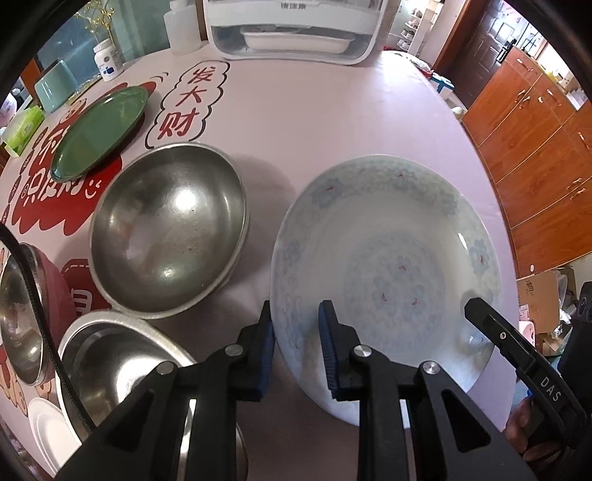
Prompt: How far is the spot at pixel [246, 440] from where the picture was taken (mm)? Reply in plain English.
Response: Looking through the camera, the spot at pixel [246, 440] is about 123 millimetres away.

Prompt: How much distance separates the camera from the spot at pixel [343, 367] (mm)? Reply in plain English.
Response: The depth of the spot at pixel [343, 367] is 70 millimetres.

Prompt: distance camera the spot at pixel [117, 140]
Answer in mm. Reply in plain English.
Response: Looking through the camera, the spot at pixel [117, 140] is about 169 millimetres away.

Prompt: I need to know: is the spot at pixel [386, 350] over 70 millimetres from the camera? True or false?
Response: true

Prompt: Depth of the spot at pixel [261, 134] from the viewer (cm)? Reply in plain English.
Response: In this image, the depth of the spot at pixel [261, 134] is roughly 20.3 centimetres.

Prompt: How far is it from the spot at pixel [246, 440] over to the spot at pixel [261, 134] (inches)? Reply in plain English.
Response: Between the spot at pixel [246, 440] and the spot at pixel [261, 134], the distance is 10.6 inches.

